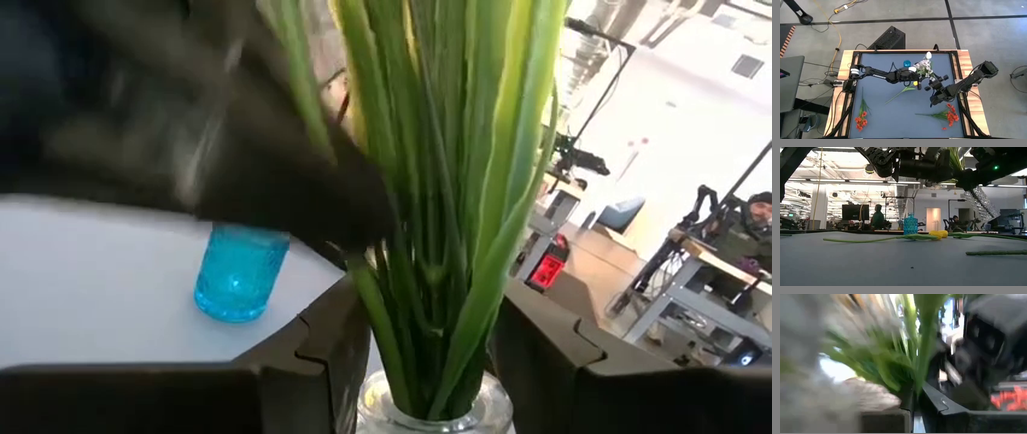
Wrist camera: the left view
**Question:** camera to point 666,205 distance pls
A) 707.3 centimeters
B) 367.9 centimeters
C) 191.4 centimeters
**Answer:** B)

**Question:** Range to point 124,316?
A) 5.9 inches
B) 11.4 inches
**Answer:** B)

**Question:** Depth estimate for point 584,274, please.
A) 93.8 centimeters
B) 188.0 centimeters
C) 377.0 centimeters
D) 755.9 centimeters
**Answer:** C)

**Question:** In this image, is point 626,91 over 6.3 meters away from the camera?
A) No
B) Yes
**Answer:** A)

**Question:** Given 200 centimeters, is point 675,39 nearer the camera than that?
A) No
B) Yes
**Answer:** A)

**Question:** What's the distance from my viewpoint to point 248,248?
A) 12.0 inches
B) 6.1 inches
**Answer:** A)

